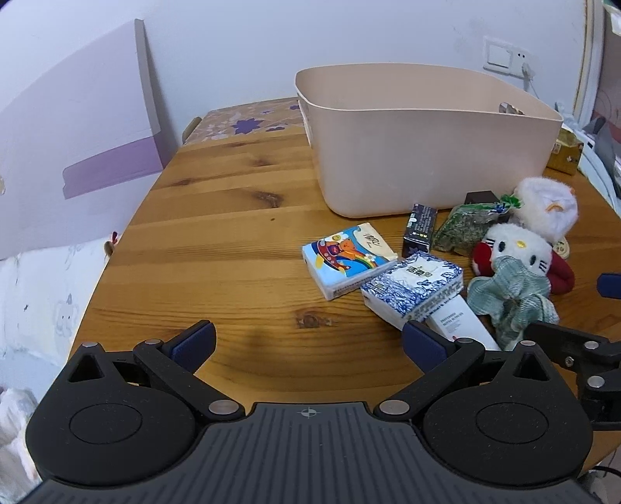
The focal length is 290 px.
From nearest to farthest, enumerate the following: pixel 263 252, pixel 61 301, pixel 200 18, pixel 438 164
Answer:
pixel 438 164, pixel 263 252, pixel 200 18, pixel 61 301

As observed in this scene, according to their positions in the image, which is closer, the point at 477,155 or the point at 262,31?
the point at 477,155

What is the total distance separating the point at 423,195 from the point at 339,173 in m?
0.085

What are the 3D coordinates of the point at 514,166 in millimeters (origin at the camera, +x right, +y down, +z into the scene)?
(208, -88, 230)

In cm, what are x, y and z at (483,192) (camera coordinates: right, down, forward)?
(17.9, -6.3, 25.3)

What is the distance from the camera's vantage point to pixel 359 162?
226 mm

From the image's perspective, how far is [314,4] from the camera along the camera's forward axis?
43.8 cm

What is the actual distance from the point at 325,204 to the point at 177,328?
19.4cm

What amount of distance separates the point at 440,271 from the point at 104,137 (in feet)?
2.401

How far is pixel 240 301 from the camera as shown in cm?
23.4

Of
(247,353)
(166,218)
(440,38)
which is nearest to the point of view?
(247,353)

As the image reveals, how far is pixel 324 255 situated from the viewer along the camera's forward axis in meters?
0.228

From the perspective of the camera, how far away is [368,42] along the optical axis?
1.642 ft

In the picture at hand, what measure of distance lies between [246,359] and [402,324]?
112 millimetres

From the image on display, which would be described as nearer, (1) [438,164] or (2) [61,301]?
(1) [438,164]

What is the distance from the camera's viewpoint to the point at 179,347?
0.102 meters

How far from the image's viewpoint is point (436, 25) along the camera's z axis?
452 millimetres

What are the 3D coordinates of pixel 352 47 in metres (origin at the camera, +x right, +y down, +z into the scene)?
(0.097, -0.449, 0.511)

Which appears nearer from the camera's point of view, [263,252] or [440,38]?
[263,252]

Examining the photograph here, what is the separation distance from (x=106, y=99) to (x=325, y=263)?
2.137 ft

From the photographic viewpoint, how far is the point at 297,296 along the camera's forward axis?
0.761ft

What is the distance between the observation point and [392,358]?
7.34 inches

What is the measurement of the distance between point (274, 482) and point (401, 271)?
0.186 m
